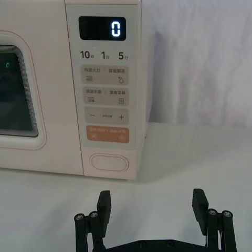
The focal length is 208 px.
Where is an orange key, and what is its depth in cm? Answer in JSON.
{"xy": [107, 134], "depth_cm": 28.1}
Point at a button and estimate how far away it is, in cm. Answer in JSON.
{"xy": [109, 162], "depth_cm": 30.0}
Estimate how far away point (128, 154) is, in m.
0.29
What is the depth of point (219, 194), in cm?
31.0
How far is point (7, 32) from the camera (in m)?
0.24
